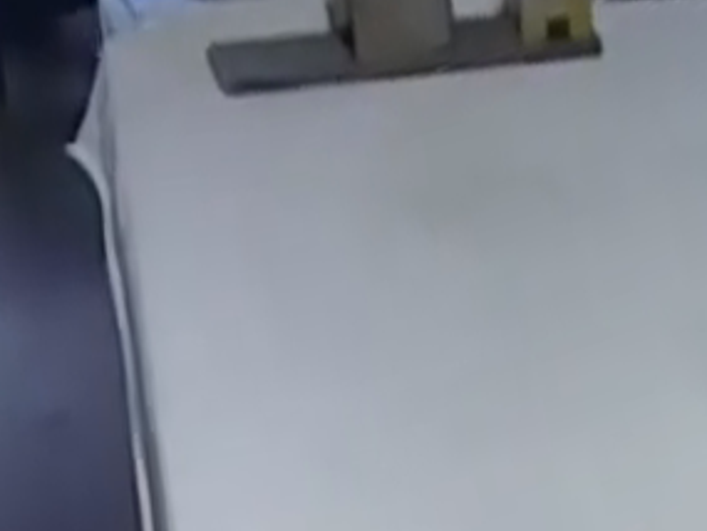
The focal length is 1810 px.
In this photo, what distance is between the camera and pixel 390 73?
0.994 meters

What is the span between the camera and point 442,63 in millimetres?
995

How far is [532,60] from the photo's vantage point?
98.2 cm

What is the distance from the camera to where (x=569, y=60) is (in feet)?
3.220

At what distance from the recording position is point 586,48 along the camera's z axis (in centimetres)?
96.7

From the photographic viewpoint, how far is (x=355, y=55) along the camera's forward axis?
96.8 centimetres

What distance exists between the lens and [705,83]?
990 millimetres
